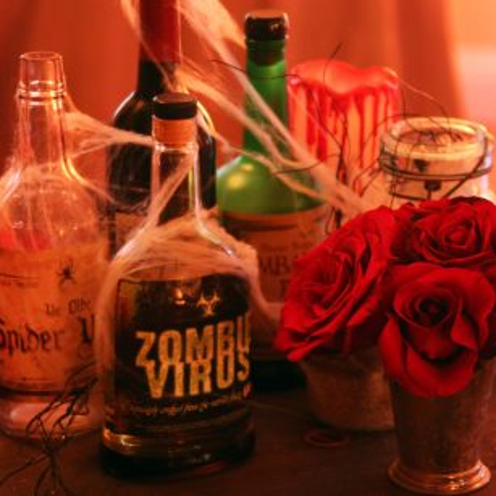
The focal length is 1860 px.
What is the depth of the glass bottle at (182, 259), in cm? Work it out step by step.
Edges: (179, 93), (177, 469)
Physical size: about 23.8 cm
Size in the image = sqrt((179 - 177)^2 + (469 - 93)^2) = 376 px
Distance = focal length * physical size / size in the image = 1860 * 23.8 / 376 = 117.7 cm
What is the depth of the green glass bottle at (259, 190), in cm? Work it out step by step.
Edges: (283, 13), (262, 390)
Physical size: about 26.4 cm
Size in the image = sqrt((283 - 262)^2 + (390 - 13)^2) = 378 px
Distance = focal length * physical size / size in the image = 1860 * 26.4 / 378 = 129.9 cm
